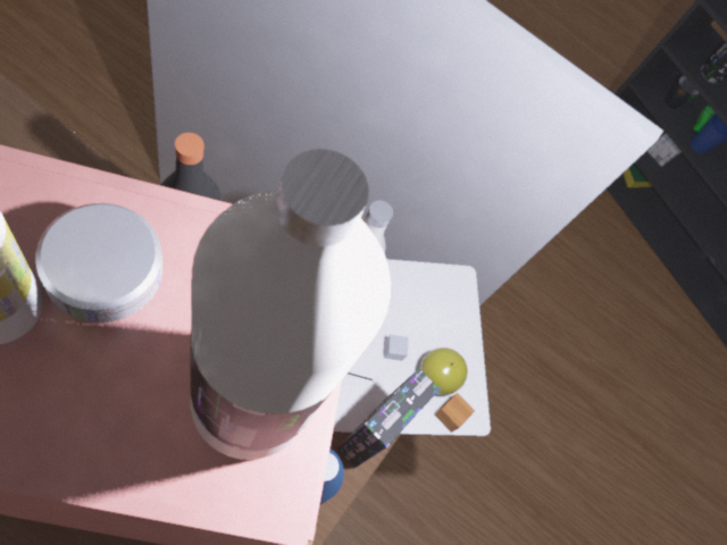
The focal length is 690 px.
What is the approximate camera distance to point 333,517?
912mm

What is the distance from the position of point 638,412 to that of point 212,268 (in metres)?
1.94

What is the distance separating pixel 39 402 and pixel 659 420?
187.5 centimetres

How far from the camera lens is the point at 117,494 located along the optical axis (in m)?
0.46

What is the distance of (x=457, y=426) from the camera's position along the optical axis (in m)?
0.96

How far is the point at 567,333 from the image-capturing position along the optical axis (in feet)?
6.62

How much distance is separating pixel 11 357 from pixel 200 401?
169 mm

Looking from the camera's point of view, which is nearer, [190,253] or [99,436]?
[99,436]

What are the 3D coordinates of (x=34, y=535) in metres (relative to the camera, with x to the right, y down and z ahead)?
(-0.396, 0.317, 0.826)

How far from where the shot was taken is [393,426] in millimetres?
801

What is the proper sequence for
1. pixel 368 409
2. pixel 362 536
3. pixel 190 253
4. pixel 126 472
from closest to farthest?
pixel 126 472 → pixel 190 253 → pixel 368 409 → pixel 362 536

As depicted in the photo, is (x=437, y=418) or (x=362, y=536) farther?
(x=362, y=536)

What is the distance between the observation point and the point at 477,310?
108.4 cm

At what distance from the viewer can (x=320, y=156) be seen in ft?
0.78

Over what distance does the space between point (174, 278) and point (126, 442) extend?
5.01 inches

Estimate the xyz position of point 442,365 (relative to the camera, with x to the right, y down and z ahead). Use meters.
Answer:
(0.111, 0.130, 0.965)

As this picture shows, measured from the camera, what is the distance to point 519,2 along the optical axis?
8.321ft

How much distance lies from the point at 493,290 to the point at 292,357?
3.477 feet

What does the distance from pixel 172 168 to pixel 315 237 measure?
5.443ft

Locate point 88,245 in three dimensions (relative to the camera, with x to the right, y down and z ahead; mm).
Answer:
(-197, -19, 490)

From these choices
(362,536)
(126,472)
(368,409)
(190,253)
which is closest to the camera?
(126,472)

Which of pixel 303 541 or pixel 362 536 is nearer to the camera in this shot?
pixel 303 541

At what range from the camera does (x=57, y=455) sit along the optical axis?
0.46m
